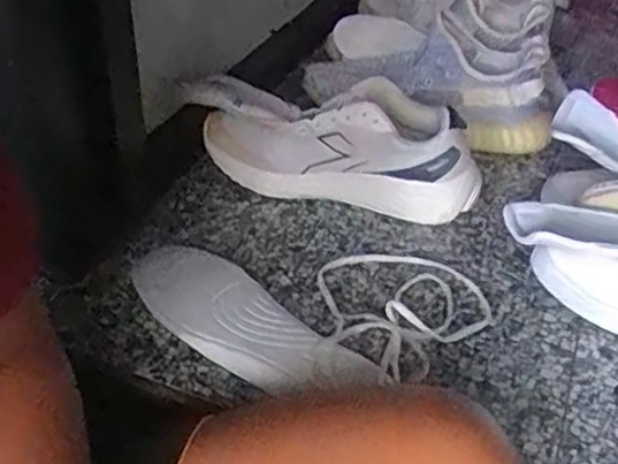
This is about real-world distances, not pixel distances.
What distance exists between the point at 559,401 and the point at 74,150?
1.436ft

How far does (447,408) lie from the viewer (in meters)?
0.428

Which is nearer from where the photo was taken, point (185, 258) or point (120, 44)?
point (120, 44)

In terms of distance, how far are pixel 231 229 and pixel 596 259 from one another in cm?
34.1

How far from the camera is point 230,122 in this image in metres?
0.749

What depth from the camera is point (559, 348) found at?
1.987 ft

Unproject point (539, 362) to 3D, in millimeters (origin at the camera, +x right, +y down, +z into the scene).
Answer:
(190, 107, 592)

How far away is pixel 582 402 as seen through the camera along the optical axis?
55.9cm

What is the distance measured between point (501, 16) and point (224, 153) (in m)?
0.446

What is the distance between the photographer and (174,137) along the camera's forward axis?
755 mm

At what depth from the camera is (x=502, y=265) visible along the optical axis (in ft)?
2.262

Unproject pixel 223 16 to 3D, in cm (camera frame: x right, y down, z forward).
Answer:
(-15.2, -38.3, 130.5)

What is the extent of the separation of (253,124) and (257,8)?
63.6 cm

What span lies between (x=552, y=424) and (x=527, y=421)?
0.020 m

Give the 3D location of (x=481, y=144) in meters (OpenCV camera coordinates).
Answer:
(0.201, -0.102, 0.840)

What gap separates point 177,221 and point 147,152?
0.079 metres

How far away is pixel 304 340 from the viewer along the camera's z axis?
573mm

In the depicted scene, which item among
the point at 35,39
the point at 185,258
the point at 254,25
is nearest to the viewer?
the point at 35,39

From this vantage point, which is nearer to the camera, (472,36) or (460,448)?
(460,448)

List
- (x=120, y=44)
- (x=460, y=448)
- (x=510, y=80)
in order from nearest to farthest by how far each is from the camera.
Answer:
(x=460, y=448)
(x=120, y=44)
(x=510, y=80)

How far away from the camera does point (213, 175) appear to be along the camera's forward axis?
76.7cm

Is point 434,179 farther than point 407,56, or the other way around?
point 407,56

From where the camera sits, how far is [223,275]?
641 mm
